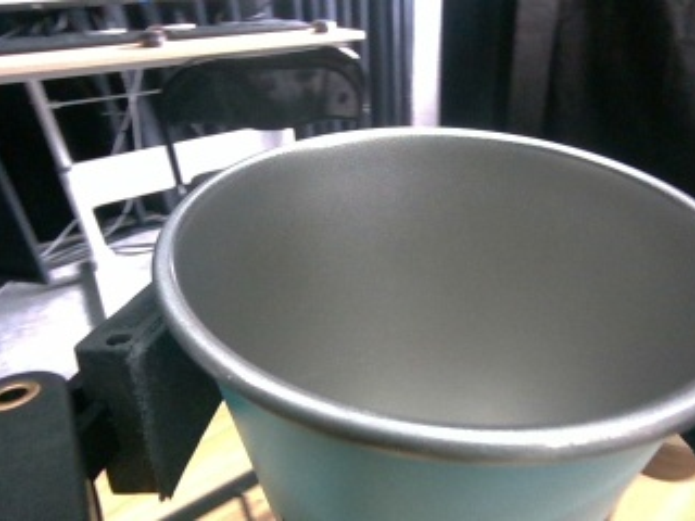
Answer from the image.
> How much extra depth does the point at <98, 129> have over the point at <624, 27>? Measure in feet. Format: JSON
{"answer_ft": 2.1}
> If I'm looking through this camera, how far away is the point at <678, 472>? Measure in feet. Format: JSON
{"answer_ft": 0.9}
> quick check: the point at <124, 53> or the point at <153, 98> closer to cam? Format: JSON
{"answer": "point at <124, 53>"}
